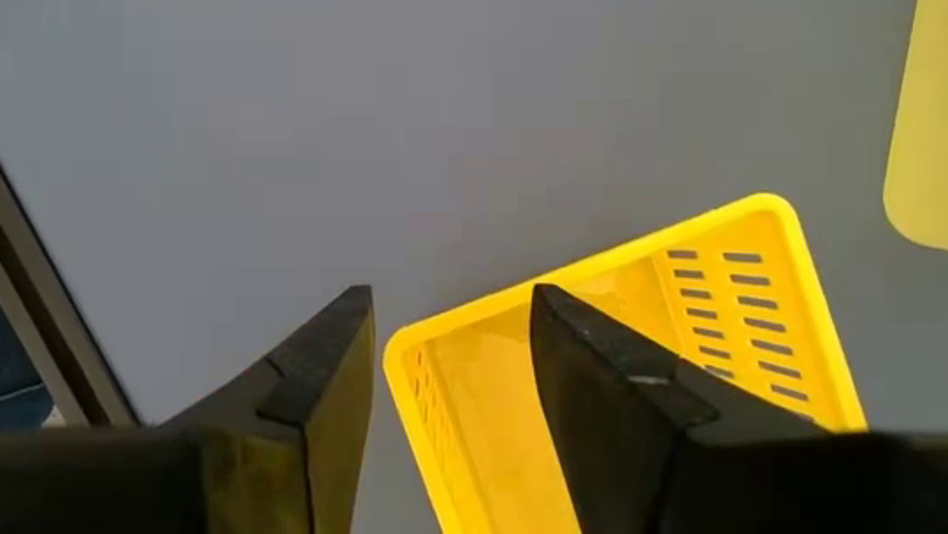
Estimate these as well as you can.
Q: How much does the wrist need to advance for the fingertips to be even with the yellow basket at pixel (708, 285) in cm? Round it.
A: About 7 centimeters, forward only.
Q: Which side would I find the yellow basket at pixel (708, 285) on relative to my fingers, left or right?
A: Easy: right.
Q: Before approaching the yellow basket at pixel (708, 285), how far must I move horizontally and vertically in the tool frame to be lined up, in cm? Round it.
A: Move the gripper 9 centimeters right and 3 centimeters down.
